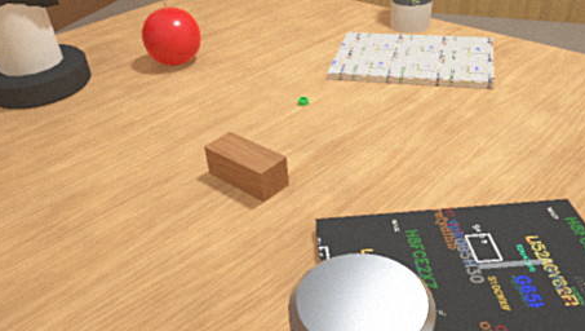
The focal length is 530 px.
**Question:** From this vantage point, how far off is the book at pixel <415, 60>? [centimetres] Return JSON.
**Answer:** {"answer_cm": 70.9}

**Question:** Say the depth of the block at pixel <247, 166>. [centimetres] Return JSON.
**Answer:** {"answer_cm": 48.7}

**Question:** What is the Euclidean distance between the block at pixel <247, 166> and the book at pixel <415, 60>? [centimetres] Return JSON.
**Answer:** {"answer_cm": 33.1}

